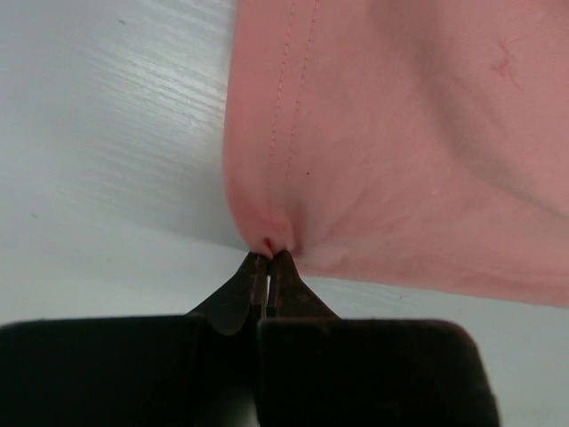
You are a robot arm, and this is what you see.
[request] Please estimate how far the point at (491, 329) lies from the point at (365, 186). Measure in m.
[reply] Approximately 0.108 m.
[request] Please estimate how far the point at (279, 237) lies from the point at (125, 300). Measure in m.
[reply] Approximately 0.087 m.
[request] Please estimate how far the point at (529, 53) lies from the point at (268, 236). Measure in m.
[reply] Approximately 0.108 m.
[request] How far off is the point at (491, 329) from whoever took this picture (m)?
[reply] Roughly 0.173 m.
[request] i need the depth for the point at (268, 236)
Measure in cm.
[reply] About 14.5 cm from the camera.
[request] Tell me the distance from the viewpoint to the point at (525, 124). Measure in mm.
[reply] About 116 mm.
